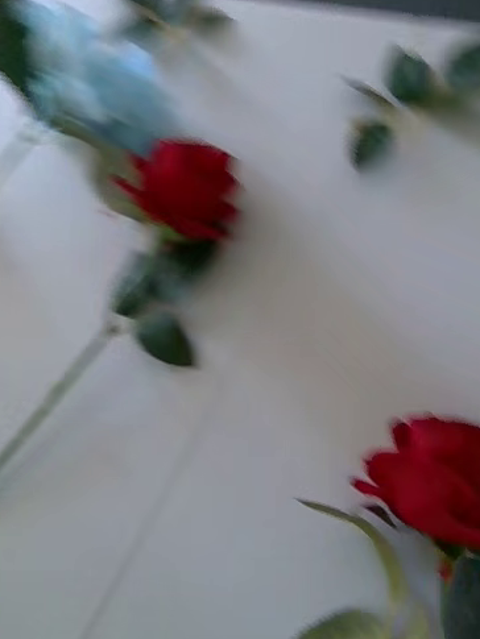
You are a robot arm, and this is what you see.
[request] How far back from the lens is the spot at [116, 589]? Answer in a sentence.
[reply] From where the picture was taken, the spot at [116, 589] is about 0.331 m away.
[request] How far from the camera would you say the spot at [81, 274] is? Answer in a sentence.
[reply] The distance between the lens and the spot at [81, 274] is 0.422 m.
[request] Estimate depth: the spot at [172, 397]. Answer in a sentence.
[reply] The distance between the lens and the spot at [172, 397] is 0.364 m.
